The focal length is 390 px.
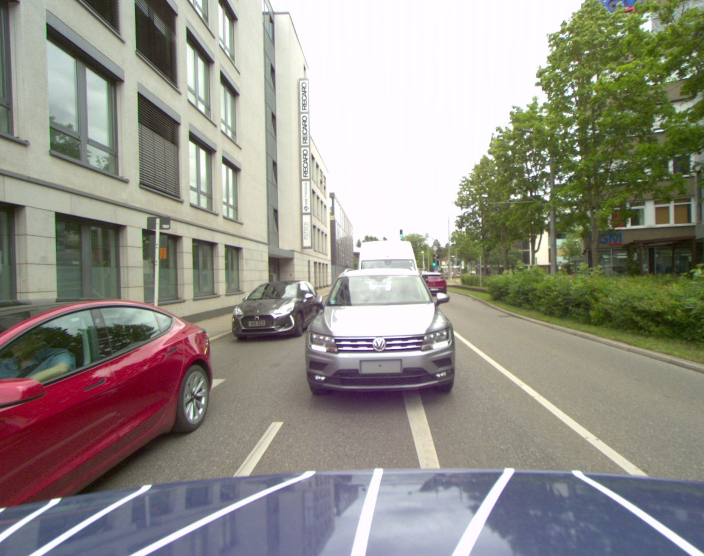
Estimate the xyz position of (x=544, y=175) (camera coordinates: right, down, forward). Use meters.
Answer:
(13.57, -7.20, 26.12)

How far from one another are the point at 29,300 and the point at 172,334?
4.57 m

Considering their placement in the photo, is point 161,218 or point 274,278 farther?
point 274,278

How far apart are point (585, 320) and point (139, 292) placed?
38.2 feet

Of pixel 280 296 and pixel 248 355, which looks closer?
pixel 248 355

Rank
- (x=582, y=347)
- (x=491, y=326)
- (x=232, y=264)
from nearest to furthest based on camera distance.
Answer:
(x=582, y=347) < (x=491, y=326) < (x=232, y=264)

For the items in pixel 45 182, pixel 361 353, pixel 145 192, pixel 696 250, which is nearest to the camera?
pixel 361 353

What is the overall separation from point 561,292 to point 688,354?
14.9 feet

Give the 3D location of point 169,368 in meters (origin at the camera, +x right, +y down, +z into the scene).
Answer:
(-1.71, 0.86, 3.82)

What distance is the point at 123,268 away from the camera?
9761 mm

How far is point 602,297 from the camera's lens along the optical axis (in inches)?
369

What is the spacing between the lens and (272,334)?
31.2 feet

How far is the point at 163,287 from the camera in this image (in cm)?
1169

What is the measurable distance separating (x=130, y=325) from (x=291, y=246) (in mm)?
25124

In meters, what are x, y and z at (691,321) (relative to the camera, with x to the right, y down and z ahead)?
(6.13, 0.79, 6.53)

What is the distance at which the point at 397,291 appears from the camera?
21.0ft

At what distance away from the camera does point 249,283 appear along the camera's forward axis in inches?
727

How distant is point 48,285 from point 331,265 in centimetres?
4074

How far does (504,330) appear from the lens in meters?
11.1

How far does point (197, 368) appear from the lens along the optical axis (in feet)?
14.1

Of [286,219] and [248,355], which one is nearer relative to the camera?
[248,355]

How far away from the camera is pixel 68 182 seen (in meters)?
8.11

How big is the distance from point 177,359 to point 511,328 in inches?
394
